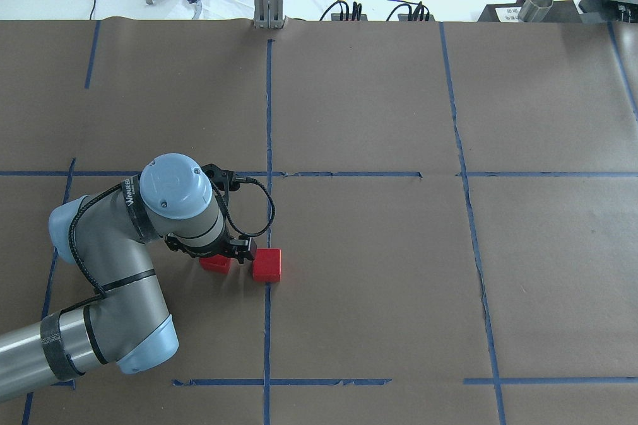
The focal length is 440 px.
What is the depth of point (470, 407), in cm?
74.6
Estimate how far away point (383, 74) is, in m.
0.98
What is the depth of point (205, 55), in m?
1.00
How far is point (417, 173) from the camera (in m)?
0.90
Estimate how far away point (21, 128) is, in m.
0.93
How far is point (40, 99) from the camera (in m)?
0.96
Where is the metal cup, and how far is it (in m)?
(532, 11), 1.075 m
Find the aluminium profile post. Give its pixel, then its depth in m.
(268, 14), 0.992 m
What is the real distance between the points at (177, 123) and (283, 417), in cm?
61.6
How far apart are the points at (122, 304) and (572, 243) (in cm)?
82.5
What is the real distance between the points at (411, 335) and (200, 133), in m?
0.58
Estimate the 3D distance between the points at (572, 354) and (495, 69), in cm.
61.9
